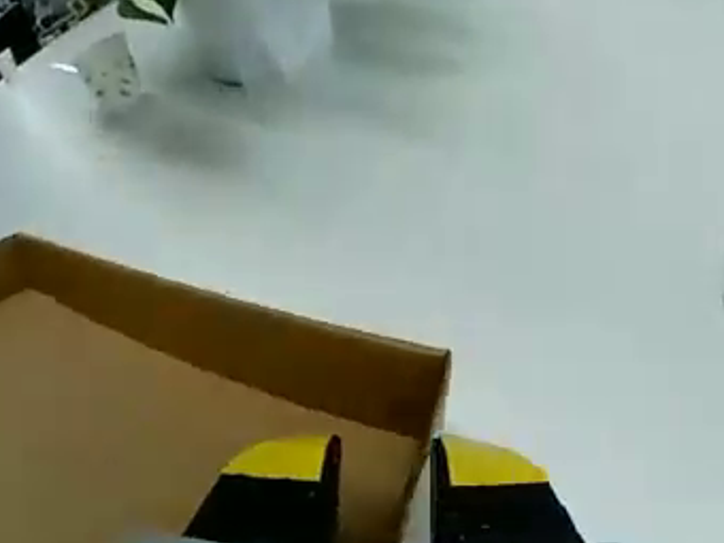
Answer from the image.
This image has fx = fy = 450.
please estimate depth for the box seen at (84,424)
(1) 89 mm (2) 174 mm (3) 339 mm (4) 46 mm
2

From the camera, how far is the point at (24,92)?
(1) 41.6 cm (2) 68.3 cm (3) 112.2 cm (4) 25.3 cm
2

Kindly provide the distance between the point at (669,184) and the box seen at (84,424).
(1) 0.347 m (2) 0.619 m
1

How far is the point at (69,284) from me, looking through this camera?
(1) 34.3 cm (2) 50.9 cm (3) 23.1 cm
3

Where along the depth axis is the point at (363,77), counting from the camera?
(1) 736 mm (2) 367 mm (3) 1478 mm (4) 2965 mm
2

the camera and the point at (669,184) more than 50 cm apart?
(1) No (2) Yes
1

